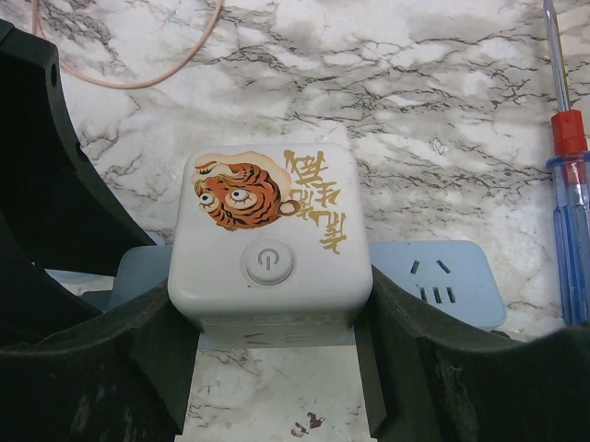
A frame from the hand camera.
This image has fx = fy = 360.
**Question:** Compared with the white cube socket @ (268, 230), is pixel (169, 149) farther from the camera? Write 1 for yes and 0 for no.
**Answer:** 1

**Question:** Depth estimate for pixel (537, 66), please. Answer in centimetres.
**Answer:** I'd estimate 21.7 cm.

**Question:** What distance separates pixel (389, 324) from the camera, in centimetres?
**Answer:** Looks like 9.6 cm.

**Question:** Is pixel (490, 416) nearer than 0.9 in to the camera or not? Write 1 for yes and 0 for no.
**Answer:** 0

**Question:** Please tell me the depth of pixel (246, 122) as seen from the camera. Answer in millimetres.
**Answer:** Approximately 244 mm.

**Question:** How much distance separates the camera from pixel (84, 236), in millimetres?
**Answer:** The camera is 159 mm from pixel (84, 236).

